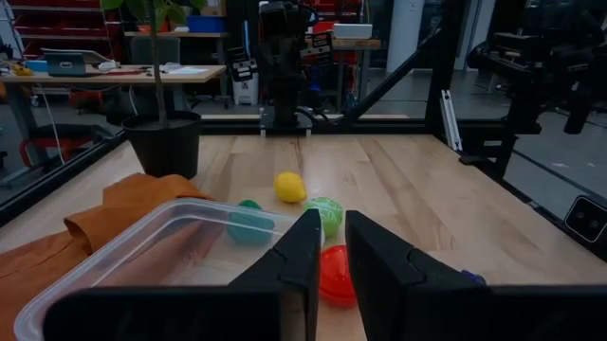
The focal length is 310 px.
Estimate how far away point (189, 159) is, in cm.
50.2
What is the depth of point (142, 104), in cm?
235.4
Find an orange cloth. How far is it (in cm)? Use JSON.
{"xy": [34, 264], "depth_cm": 31.0}
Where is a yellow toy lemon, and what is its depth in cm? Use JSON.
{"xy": [289, 186], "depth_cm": 43.4}
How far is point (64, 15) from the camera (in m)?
3.286
